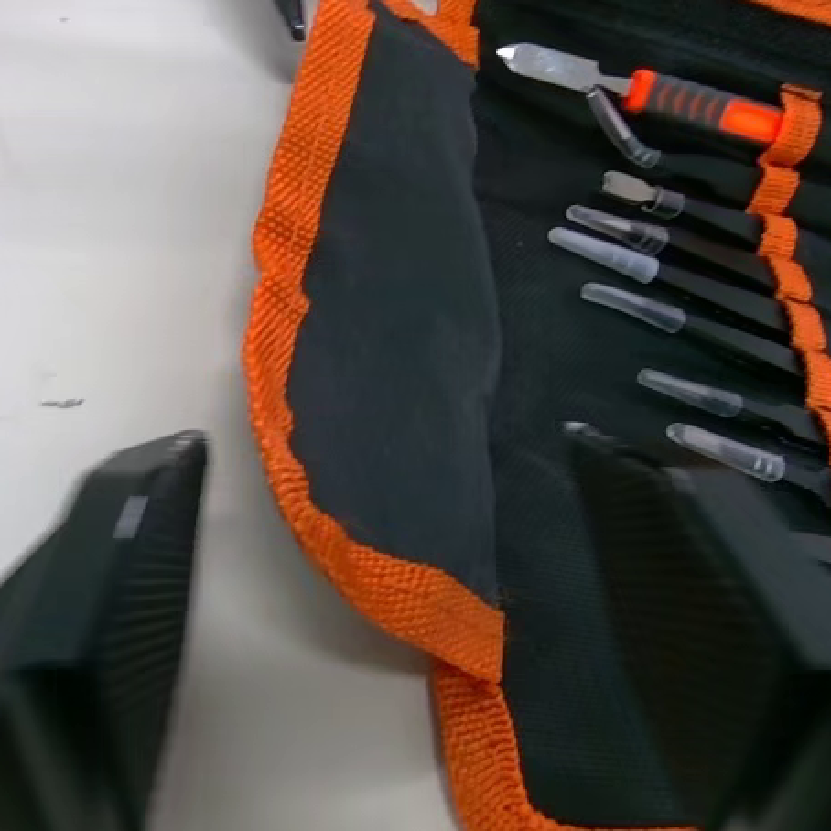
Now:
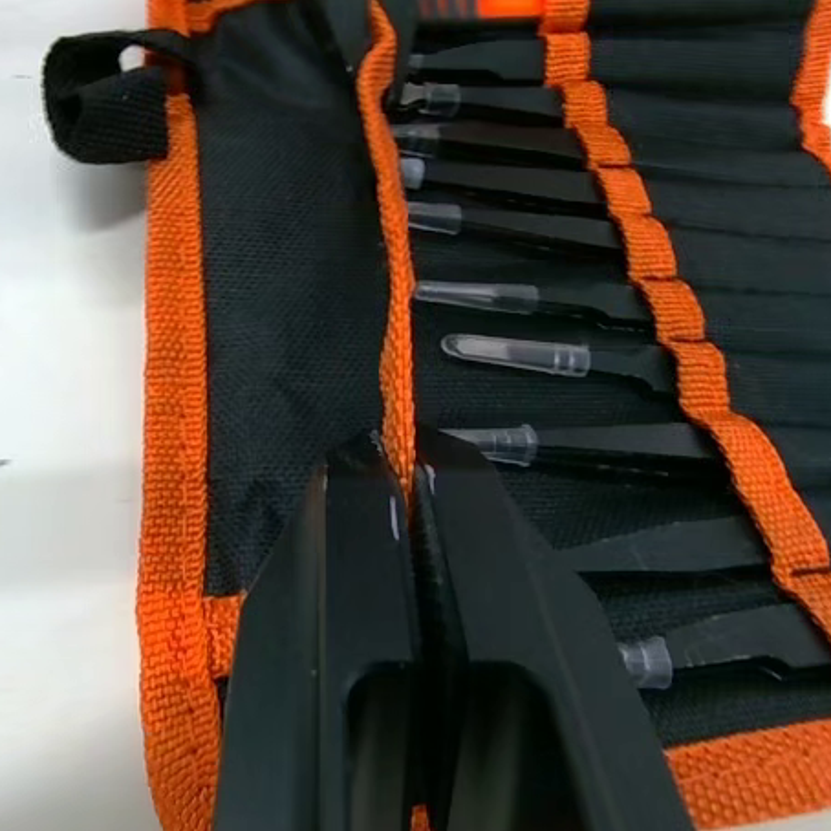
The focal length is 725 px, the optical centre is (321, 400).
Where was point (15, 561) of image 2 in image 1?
hidden
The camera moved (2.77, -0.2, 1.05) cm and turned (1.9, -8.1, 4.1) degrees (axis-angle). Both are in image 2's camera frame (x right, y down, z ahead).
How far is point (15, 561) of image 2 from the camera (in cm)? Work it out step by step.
In image 1: hidden, so can't triangulate
Depth by eye ≈ 10.8 cm
